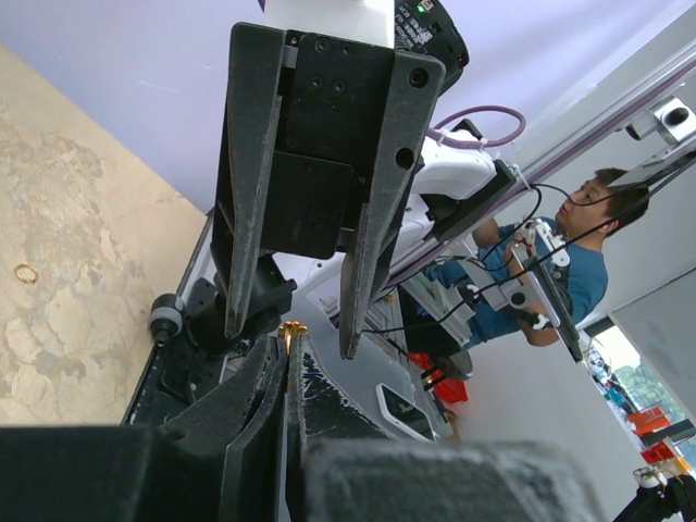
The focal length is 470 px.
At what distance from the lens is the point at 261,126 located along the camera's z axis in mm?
182

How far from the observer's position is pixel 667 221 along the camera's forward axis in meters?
2.458

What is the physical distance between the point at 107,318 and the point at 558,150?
0.674 m

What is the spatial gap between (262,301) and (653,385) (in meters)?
2.711

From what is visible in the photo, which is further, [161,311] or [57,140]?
[57,140]

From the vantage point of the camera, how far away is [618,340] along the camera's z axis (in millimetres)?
2726

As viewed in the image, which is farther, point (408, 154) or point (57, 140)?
point (57, 140)

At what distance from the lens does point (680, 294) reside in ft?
8.737

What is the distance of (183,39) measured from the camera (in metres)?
0.652

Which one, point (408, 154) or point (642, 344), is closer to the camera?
point (408, 154)

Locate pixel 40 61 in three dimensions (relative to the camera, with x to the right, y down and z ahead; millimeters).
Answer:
(-445, -289, 640)

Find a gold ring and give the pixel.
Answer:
[25, 274]

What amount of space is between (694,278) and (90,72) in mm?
3032

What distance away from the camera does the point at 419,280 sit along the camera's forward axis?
1.456 metres

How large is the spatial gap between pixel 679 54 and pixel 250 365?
78.7 centimetres

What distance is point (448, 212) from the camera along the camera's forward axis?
559 mm

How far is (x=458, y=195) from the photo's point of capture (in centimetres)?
52.8

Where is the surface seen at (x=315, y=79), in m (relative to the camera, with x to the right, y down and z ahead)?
(-0.014, -0.077, 0.198)
